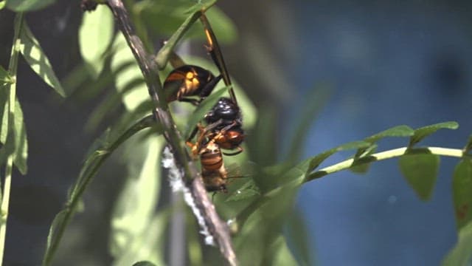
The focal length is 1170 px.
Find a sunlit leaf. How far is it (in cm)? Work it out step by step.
Pixel: (136, 198)
Endpoints: (122, 263), (150, 137)
Size in the image = √((150 - 122)² + (263 - 137)²) = 129 px
Real size ≈ 3.0 cm
Distance = focal length × real size / size in the image = 1170 × 3.0 / 129 = 27.2 cm
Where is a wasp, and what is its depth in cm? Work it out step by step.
Pixel: (189, 83)
Endpoints: (164, 88), (220, 78)
Size in the image = √((220 - 164)² + (88 - 78)²) = 57 px
Real size ≈ 1.1 cm
Distance = focal length × real size / size in the image = 1170 × 1.1 / 57 = 22.6 cm
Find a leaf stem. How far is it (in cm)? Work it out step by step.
Pixel: (382, 157)
Endpoints: (307, 176), (462, 150)
Size in the image = √((462 - 307)² + (176 - 150)²) = 157 px
Real size ≈ 2.7 cm
Distance = focal length × real size / size in the image = 1170 × 2.7 / 157 = 20.1 cm
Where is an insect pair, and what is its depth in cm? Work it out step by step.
Pixel: (215, 118)
Endpoints: (202, 15), (223, 191)
Size in the image = √((223 - 202)² + (191 - 15)²) = 177 px
Real size ≈ 3.4 cm
Distance = focal length × real size / size in the image = 1170 × 3.4 / 177 = 22.5 cm
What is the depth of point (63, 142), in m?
0.28
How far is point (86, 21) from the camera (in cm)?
25.6
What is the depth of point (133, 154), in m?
0.27
